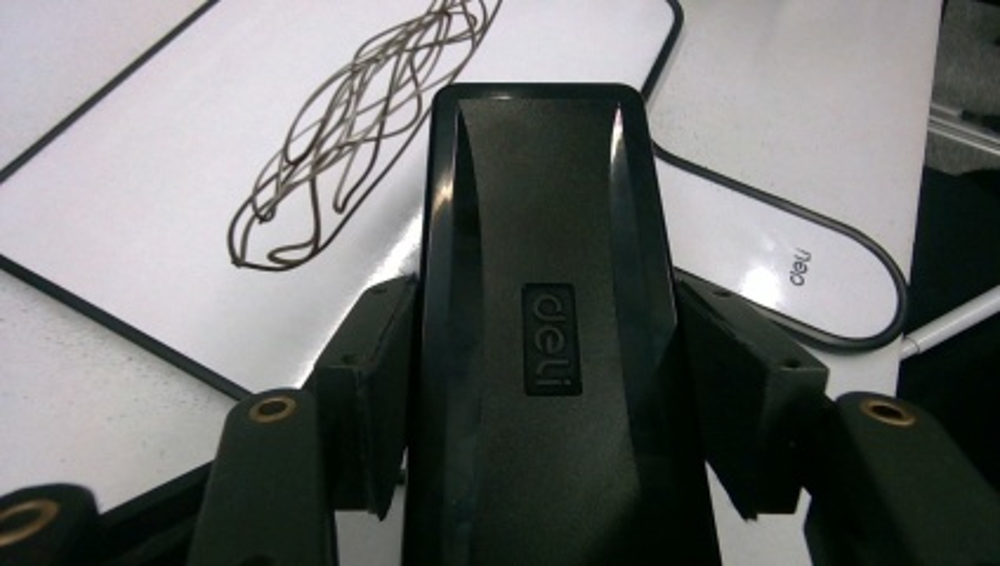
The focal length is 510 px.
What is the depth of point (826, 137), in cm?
17.7
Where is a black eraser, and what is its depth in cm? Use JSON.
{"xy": [536, 343], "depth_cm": 8.1}
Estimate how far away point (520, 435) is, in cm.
7.5
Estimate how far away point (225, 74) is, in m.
0.176
